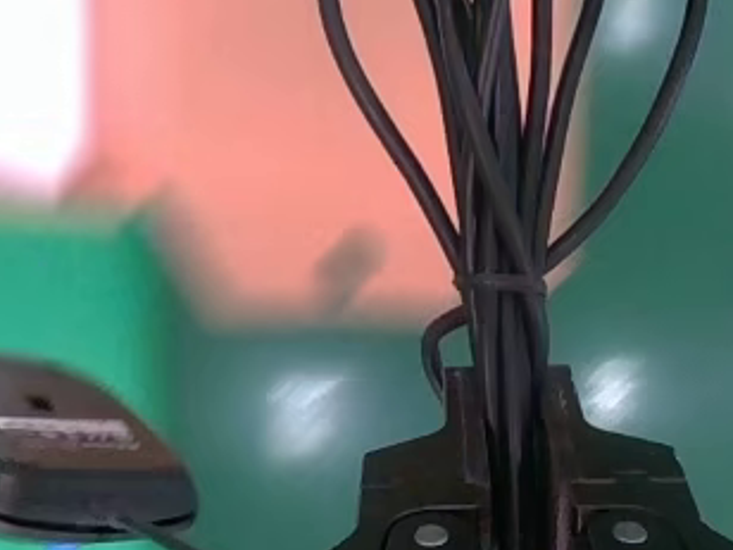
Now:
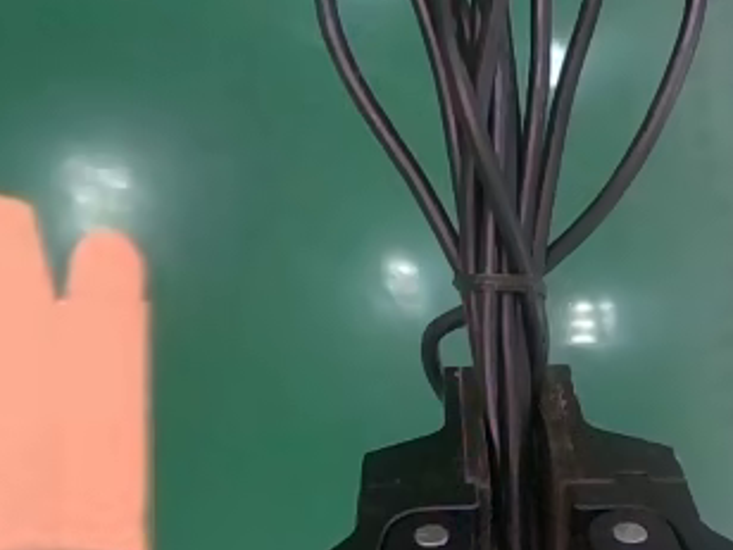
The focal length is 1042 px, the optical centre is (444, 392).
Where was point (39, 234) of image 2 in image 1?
out of view
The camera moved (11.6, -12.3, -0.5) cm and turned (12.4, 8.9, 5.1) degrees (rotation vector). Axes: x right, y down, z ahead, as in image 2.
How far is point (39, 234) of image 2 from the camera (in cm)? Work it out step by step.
Match in image 1: out of view, so can't triangulate
Depth ≈ 57.8 cm
